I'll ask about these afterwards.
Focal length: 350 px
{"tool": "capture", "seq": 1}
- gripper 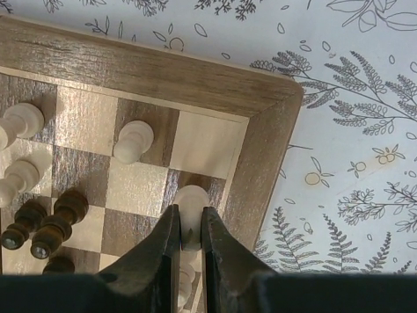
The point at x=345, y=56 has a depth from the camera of 18 cm.
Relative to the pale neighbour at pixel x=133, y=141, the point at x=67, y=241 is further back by 4 cm.
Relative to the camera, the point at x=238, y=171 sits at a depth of 18 cm.
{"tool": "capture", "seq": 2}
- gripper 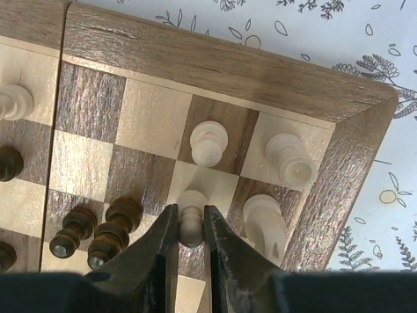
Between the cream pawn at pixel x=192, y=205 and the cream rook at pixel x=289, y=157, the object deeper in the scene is the cream pawn.
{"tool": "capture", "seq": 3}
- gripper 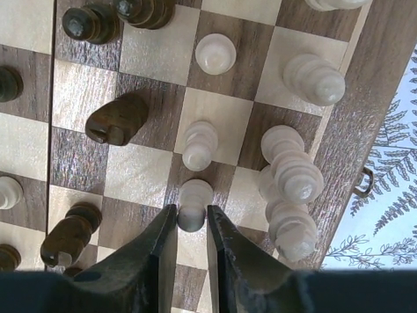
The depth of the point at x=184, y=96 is 15 cm.
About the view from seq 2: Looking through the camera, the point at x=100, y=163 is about 16 cm away.
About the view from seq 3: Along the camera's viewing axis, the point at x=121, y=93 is 15 cm out.
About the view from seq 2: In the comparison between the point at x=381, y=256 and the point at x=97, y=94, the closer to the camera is the point at x=97, y=94.
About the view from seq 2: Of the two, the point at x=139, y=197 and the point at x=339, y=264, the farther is the point at x=339, y=264.
